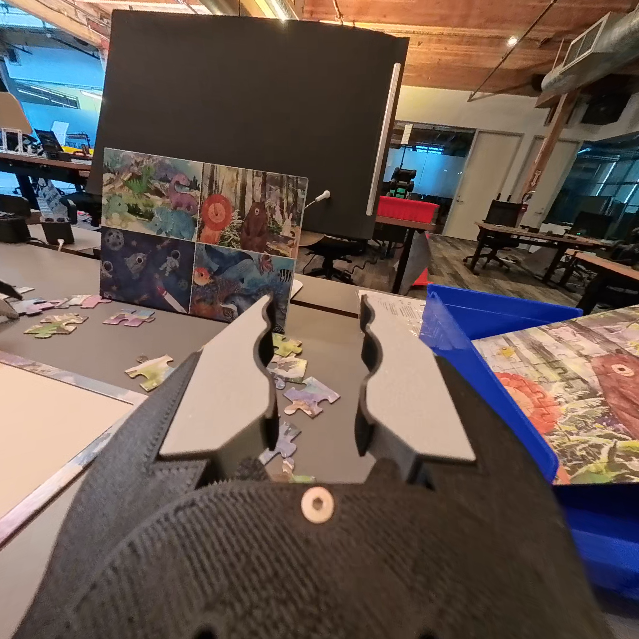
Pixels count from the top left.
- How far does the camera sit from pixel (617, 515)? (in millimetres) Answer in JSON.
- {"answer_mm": 219}
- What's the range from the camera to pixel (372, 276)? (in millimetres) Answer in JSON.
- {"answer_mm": 3145}
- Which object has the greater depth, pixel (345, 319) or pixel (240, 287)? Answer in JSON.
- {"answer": "pixel (345, 319)"}
